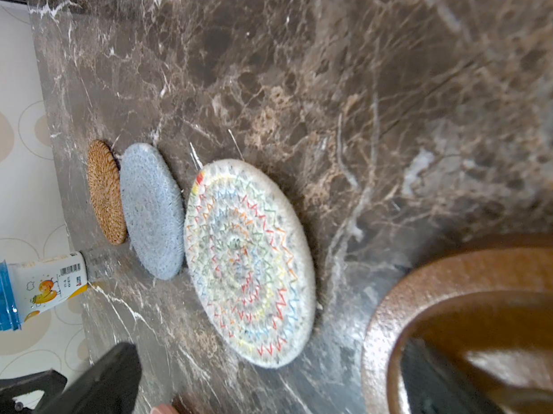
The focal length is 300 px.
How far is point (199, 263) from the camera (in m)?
0.192
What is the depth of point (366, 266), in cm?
11.3
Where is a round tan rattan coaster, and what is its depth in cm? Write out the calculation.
Location: (103, 173)
Opposite edges: (98, 140), (112, 243)
Span in pixels = √((112 - 98)² + (243 - 140)²) = 104 px
Actual span ≈ 10.5 cm
Distance from the camera = focal length × actual span / span in pixels = 300 × 10.5 / 104 = 30.3 cm
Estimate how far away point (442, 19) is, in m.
0.083
